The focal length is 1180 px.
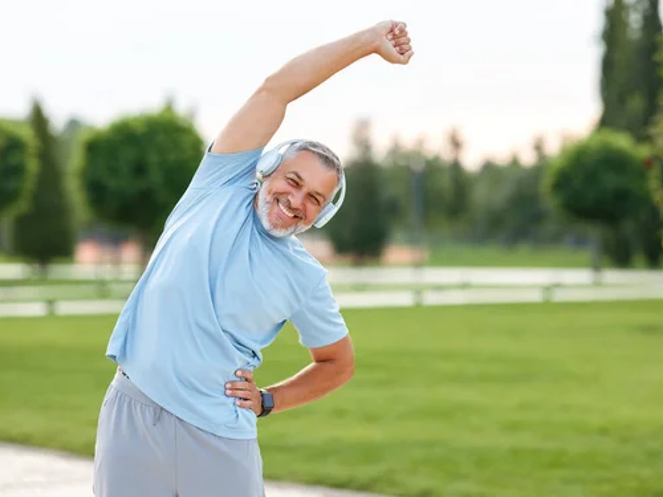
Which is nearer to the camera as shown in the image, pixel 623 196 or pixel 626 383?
pixel 626 383

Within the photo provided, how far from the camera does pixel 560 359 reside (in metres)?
16.0

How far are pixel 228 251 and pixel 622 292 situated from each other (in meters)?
30.7

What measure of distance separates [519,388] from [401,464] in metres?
4.59

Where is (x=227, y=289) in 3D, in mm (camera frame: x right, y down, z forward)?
(-249, 98, 2824)

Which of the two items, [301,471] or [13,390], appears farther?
[13,390]

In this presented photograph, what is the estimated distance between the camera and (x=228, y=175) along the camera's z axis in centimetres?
305

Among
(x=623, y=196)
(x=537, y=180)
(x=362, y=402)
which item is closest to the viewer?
(x=362, y=402)

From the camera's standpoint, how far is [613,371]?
576 inches

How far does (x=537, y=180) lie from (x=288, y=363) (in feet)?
214

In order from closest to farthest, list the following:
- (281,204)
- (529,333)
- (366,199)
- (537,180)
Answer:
(281,204)
(529,333)
(366,199)
(537,180)

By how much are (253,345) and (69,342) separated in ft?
52.4

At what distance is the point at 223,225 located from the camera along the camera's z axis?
2.91 meters

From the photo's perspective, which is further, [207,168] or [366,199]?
[366,199]

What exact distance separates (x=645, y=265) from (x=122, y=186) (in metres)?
27.6

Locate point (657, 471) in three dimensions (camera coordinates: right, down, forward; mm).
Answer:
(2274, 1557, 8273)

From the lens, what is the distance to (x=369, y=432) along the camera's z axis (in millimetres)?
9972

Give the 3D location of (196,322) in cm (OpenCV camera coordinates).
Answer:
(-32, 18, 280)

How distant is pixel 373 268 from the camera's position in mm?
55835

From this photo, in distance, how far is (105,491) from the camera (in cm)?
285

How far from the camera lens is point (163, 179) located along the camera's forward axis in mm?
39352

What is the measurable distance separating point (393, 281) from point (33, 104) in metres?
16.9

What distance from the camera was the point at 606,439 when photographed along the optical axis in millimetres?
9625
